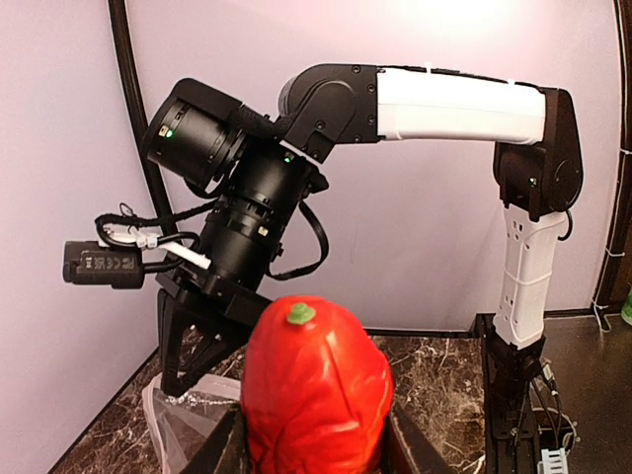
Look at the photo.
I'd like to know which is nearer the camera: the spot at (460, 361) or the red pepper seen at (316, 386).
red pepper seen at (316, 386)
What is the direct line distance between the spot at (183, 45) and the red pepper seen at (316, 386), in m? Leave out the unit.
0.748
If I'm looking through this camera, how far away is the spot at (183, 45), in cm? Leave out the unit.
61.1
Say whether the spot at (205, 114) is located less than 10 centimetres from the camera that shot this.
no
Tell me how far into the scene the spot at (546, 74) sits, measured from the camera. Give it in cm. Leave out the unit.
42.6
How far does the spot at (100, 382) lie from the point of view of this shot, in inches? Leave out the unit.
23.2
